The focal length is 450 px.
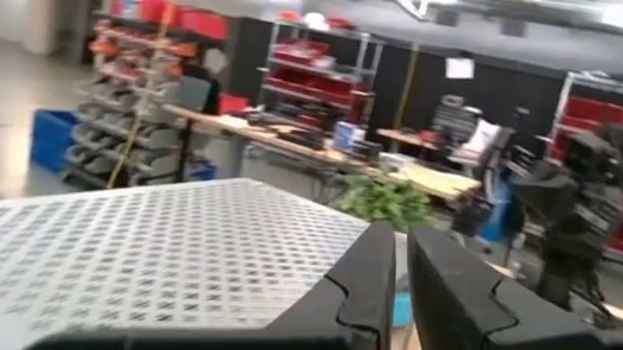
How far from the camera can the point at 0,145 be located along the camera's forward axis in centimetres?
396.9

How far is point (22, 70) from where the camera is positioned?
517.0cm

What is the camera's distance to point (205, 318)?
0.226 meters

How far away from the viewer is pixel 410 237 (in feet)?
0.321

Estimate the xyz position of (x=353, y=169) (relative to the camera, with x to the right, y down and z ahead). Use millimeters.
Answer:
(208, -28, 2192)

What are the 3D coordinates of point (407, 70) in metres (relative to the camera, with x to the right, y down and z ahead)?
(1.104, -1.194, 5.050)

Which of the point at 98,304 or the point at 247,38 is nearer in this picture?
the point at 98,304

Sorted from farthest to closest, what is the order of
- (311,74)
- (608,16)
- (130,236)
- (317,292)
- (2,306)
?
(311,74), (608,16), (130,236), (2,306), (317,292)

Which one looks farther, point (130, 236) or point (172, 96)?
point (172, 96)

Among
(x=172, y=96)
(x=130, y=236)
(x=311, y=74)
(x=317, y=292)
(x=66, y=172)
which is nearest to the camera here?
(x=317, y=292)

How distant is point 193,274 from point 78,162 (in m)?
3.606

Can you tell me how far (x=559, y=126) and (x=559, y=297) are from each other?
4.276m

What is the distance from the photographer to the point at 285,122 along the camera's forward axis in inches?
115.92

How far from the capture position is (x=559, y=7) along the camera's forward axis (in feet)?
14.233

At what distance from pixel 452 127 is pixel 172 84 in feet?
9.683

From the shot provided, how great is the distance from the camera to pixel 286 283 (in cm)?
28.0

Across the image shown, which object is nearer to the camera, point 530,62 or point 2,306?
point 2,306

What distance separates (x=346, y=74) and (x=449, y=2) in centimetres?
142.5

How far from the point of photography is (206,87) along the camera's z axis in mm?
2788

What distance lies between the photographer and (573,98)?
14.080ft

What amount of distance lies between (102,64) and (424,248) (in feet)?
12.432

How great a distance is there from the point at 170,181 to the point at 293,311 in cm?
338.1

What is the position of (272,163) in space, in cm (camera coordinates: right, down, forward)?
(-36.4, -11.0, 445.2)
